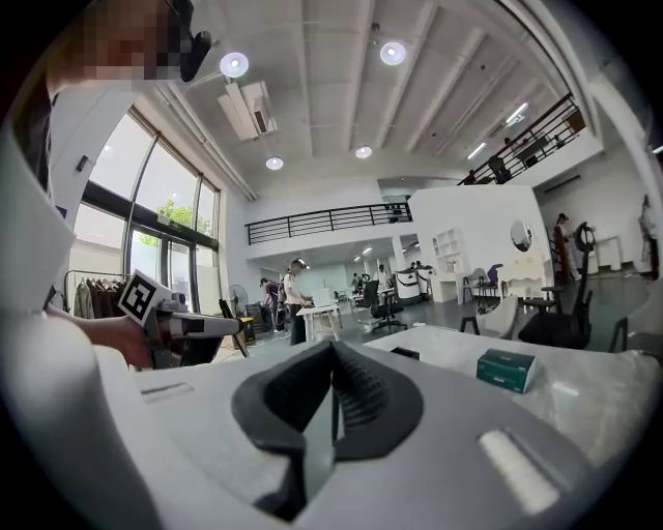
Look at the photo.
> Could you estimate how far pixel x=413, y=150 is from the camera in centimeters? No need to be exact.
Maybe 575 cm.
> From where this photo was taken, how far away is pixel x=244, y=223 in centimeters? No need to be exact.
I'd say 531 cm.
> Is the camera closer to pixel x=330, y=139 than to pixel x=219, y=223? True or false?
False
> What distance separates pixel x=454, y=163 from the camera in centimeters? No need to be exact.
Close to 602 cm.
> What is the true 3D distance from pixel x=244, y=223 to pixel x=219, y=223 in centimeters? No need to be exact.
Somewhere around 128 cm.
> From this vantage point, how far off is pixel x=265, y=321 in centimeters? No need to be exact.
Roughly 436 cm.
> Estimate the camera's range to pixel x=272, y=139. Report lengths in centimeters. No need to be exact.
About 430 cm.
